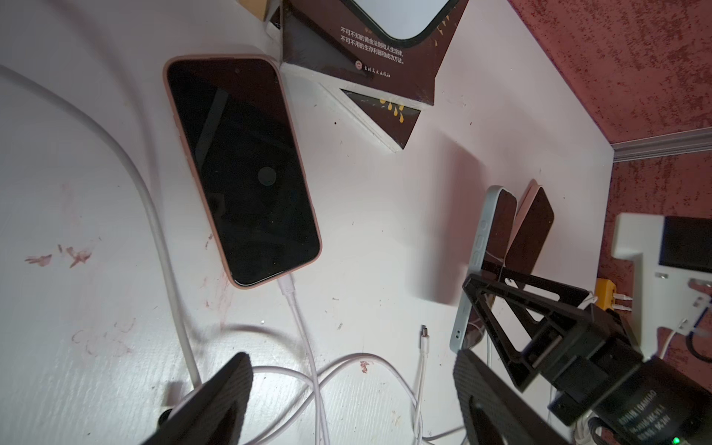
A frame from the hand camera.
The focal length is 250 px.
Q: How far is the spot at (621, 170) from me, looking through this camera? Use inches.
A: About 24.0 inches.
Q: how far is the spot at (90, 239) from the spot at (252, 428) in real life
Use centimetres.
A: About 16.8 centimetres.
